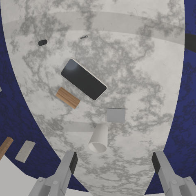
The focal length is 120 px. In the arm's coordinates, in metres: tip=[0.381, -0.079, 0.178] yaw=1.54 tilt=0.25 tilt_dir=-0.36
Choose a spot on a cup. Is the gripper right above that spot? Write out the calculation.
Cup: at (99, 138)
Where the gripper would land: (122, 70)
Gap right in the image ≈ -0.066 m
Gap up in the image ≈ -0.204 m
Image right, in the arm's axes = (cos(yaw), sin(yaw)) = (cos(1.54), sin(1.54)) = (0.031, 1.000)
Image up, in the arm's axes = (-sin(yaw), cos(yaw)) = (-1.000, 0.031)
Move = gap right × image right + gap up × image up = -0.066 × (0.031, 1.000) + (-0.204) × (-1.000, 0.031) = (0.202, -0.072) m
Target = tip + move = (0.381, -0.079) + (0.202, -0.072) = (0.583, -0.151) m
Distance to move = √(0.202² + (-0.072)²) = 0.214 m
Lined up (within 0.02 m)? 0.214 ≥ 0.02, so no
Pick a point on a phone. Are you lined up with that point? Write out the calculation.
Phone: at (83, 79)
Where the gripper would land: (122, 70)
Gap right in the image ≈ -0.116 m
Gap up in the image ≈ -0.027 m
Image right, in the arm's axes = (cos(yaw), sin(yaw)) = (cos(1.54), sin(1.54)) = (0.031, 1.000)
Image up, in the arm's axes = (-sin(yaw), cos(yaw)) = (-1.000, 0.031)
Move = gap right × image right + gap up × image up = -0.116 × (0.031, 1.000) + (-0.027) × (-1.000, 0.031) = (0.023, -0.117) m
Target = tip + move = (0.381, -0.079) + (0.023, -0.117) = (0.404, -0.196) m
Distance to move = √(0.023² + (-0.117)²) = 0.119 m
Lined up (within 0.02 m)? 0.119 ≥ 0.02, so no
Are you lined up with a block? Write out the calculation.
Block: at (68, 97)
Where the gripper would land: (122, 70)
Gap right in the image ≈ -0.175 m
Gap up in the image ≈ -0.088 m
Image right, in the arm's axes = (cos(yaw), sin(yaw)) = (cos(1.54), sin(1.54)) = (0.031, 1.000)
Image up, in the arm's axes = (-sin(yaw), cos(yaw)) = (-1.000, 0.031)
Move = gap right × image right + gap up × image up = -0.175 × (0.031, 1.000) + (-0.088) × (-1.000, 0.031) = (0.083, -0.178) m
Target = tip + move = (0.381, -0.079) + (0.083, -0.178) = (0.464, -0.257) m
Distance to move = √(0.083² + (-0.178)²) = 0.196 m
Lined up (within 0.02 m)? 0.196 ≥ 0.02, so no
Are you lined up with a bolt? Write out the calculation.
Bolt: at (83, 37)
Where the gripper would land: (122, 70)
Gap right in the image ≈ -0.105 m
Gap up in the image ≈ 0.100 m
Image right, in the arm's axes = (cos(yaw), sin(yaw)) = (cos(1.54), sin(1.54)) = (0.031, 1.000)
Image up, in the arm's axes = (-sin(yaw), cos(yaw)) = (-1.000, 0.031)
Move = gap right × image right + gap up × image up = -0.105 × (0.031, 1.000) + 0.100 × (-1.000, 0.031) = (-0.103, -0.102) m
Target = tip + move = (0.381, -0.079) + (-0.103, -0.102) = (0.278, -0.181) m
Distance to move = √((-0.103)² + (-0.102)²) = 0.145 m
Lined up (within 0.02 m)? 0.145 ≥ 0.02, so no
